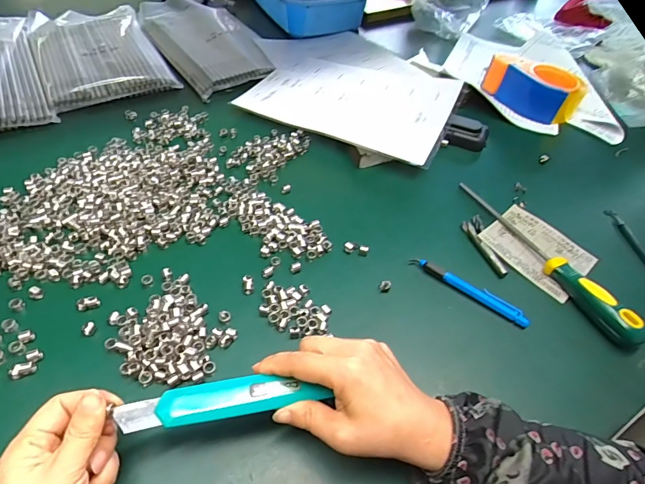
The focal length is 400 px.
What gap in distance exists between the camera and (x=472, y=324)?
0.414 metres

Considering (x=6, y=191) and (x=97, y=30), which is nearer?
(x=6, y=191)

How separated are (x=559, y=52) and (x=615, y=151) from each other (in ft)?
0.924

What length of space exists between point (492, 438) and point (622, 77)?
0.885m

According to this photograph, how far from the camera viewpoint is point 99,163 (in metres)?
0.506

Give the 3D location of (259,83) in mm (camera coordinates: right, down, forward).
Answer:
(-103, -257, 649)

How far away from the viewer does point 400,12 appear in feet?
3.013

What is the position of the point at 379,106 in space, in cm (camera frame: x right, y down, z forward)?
(8.9, -21.4, 63.2)

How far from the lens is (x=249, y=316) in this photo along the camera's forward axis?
1.262ft

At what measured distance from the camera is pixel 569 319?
0.416 m

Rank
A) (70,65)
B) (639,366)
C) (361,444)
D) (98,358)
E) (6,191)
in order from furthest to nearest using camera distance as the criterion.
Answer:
(70,65), (6,191), (639,366), (98,358), (361,444)

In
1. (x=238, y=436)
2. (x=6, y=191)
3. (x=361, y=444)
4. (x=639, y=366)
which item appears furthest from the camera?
(x=6, y=191)

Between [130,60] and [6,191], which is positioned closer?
[6,191]

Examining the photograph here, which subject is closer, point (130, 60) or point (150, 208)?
point (150, 208)

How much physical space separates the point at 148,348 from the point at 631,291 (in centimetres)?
57.4

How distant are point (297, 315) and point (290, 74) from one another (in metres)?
0.470

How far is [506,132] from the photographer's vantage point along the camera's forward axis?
650 mm

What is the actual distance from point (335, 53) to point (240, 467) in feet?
2.363

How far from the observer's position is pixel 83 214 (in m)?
0.446

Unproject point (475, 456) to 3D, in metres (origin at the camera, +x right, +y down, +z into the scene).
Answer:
(0.097, 0.135, 0.258)

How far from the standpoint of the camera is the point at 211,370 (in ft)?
1.125

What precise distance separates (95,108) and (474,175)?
1.860 feet

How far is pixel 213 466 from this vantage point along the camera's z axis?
30.2cm
